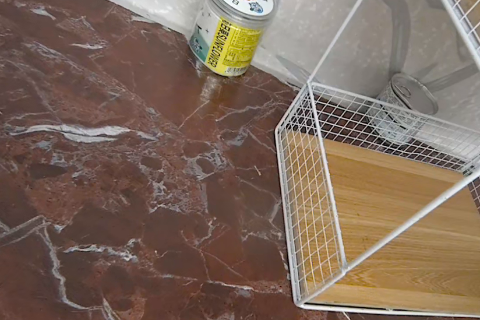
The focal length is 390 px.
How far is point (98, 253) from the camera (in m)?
0.31
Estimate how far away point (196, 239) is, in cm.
35.5
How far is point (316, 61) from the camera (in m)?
0.55
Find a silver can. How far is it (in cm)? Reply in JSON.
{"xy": [405, 92], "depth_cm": 52.9}
